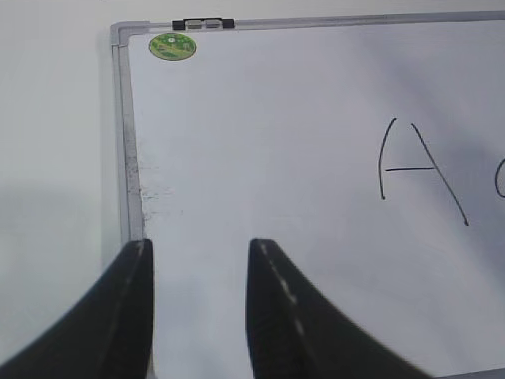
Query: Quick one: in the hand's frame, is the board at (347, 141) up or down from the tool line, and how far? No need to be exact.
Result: It's 9 centimeters down.
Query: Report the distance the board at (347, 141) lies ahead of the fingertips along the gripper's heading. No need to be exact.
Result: Roughly 34 centimeters ahead of the tips.
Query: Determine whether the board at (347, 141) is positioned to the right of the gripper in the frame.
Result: yes
